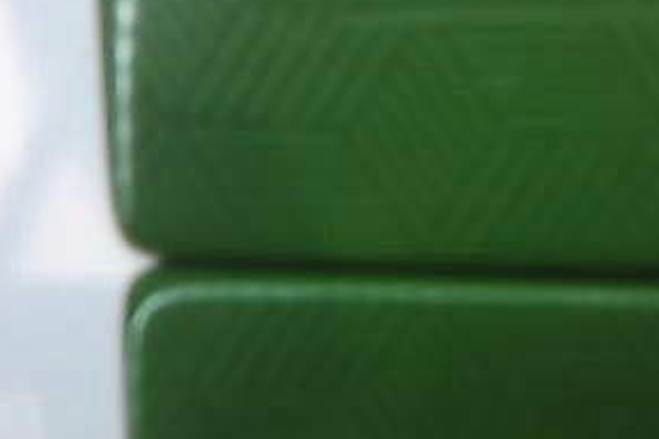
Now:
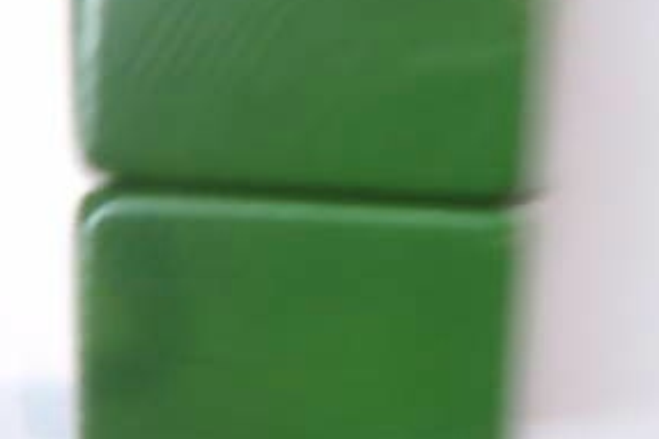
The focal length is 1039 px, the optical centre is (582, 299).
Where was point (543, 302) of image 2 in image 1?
out of view
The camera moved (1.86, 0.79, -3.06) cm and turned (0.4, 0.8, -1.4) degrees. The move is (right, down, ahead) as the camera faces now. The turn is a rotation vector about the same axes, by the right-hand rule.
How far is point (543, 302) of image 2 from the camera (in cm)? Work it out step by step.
In image 1: out of view, so can't triangulate
Depth ≈ 14.6 cm
